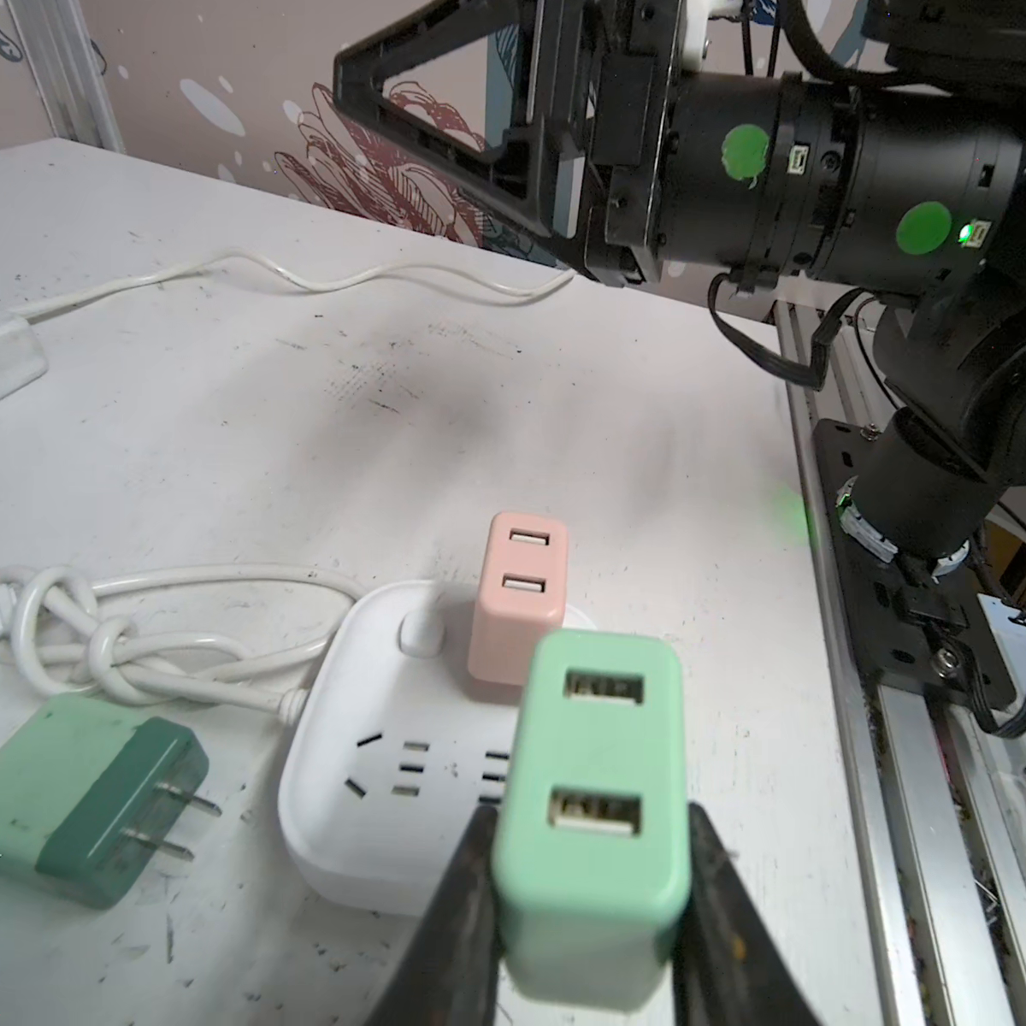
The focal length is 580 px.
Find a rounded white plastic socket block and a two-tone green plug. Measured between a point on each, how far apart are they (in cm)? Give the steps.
Rounded white plastic socket block: at (398, 757), depth ≈ 17.9 cm
Two-tone green plug: at (592, 852), depth ≈ 7.2 cm
Difference in the image plane ≈ 6.8 cm
Depth difference = 17.9 − 7.2 = 10.7 cm
Total distance = √(difference in the image plane² + depth difference²) = √(6.8² + 10.7²) = 12.7 cm
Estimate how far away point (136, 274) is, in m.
0.402
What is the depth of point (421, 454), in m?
0.320
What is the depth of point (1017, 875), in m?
0.212
